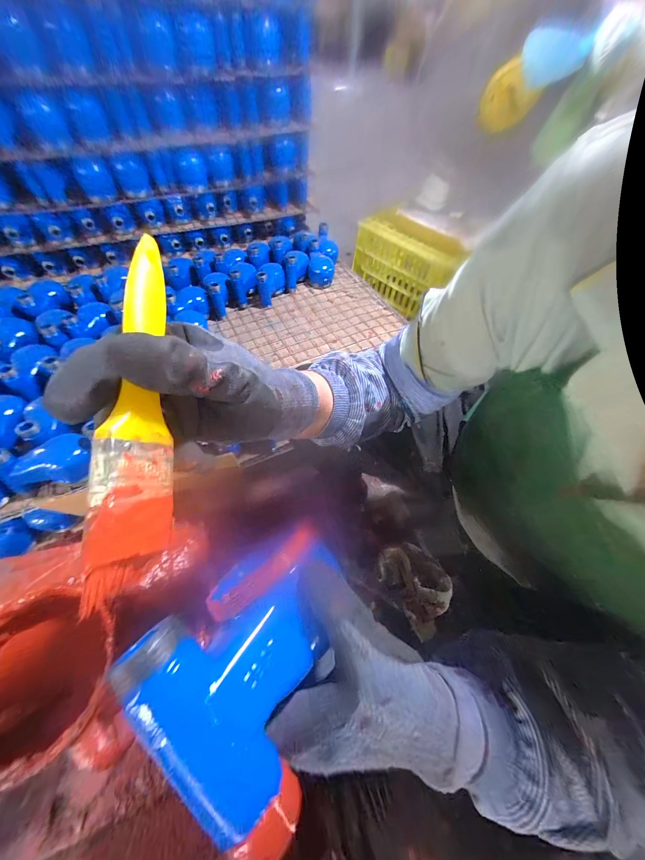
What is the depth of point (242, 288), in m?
0.85
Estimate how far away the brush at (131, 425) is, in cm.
14.0
